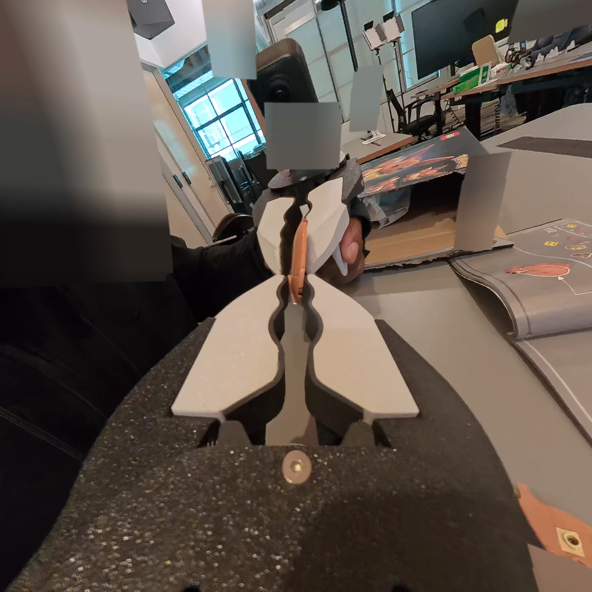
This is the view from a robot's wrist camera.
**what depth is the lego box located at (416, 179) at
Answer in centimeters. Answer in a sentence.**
Seen from the camera, the lego box located at (416, 179) lies at a depth of 34.9 centimeters.

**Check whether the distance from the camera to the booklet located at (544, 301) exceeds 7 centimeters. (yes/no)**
Yes

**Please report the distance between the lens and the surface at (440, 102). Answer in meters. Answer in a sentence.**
The camera is separated from the surface at (440, 102) by 3.605 meters.

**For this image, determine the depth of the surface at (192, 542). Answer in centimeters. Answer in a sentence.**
The surface at (192, 542) appears at a camera distance of 4.0 centimeters.

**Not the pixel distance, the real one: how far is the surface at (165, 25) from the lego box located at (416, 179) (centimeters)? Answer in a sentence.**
The estimated distance from the lego box located at (416, 179) to the surface at (165, 25) is 465.9 centimeters.

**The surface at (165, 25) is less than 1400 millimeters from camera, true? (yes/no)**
No

